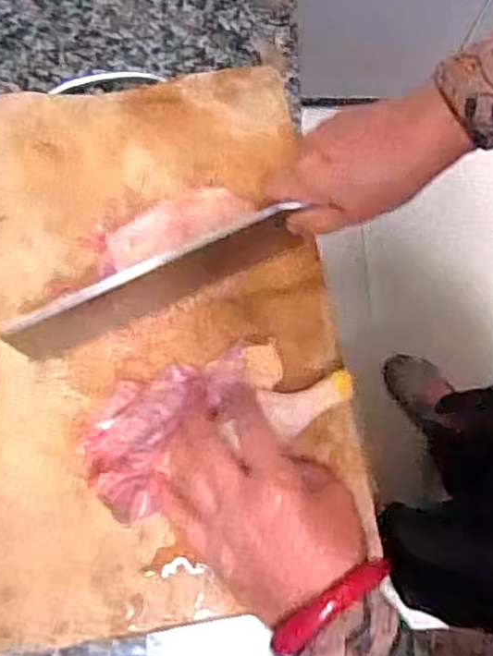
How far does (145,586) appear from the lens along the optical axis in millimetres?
453

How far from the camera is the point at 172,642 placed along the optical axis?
1.529ft

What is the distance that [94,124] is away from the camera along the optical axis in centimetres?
52.1

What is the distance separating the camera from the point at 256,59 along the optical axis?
564mm

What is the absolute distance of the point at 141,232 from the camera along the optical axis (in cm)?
47.8

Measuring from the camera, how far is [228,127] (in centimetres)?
52.2

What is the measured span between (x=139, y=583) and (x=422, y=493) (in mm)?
843

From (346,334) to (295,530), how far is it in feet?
2.928

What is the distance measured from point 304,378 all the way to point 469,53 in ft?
0.785

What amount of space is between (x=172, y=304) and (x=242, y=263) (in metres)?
0.059

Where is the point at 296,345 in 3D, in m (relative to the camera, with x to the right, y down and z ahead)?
(0.035, 0.008, 0.490)

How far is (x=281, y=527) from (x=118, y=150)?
1.002 feet

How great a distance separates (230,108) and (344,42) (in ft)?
2.457

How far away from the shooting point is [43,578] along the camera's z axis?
450 mm

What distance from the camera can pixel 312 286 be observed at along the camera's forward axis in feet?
1.641

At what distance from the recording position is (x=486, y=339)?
1.239 metres

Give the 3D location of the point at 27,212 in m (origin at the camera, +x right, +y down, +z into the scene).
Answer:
(-0.169, -0.091, 0.503)

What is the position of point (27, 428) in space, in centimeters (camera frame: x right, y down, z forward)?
(-14.7, 6.2, 46.8)
